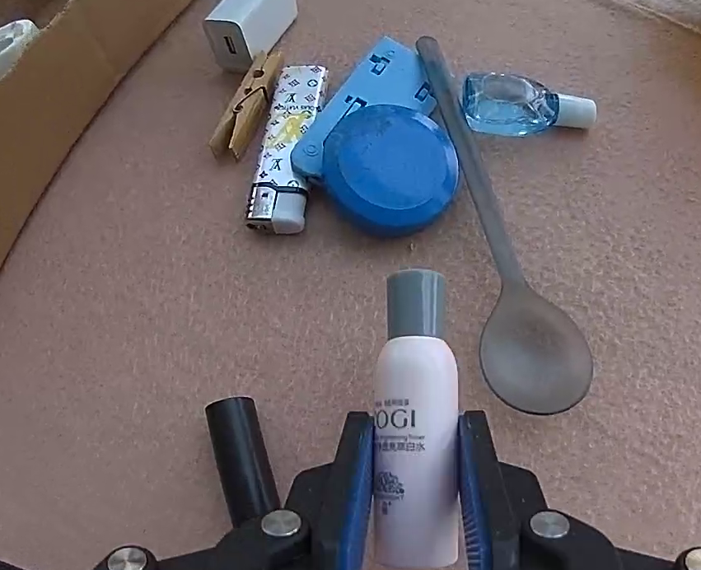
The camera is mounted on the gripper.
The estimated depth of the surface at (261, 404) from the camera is 166mm.
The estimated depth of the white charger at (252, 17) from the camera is 208mm.
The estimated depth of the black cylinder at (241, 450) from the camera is 147mm.
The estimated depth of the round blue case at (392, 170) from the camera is 175mm.
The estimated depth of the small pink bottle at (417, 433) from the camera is 106mm.
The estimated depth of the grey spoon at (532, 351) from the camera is 151mm.
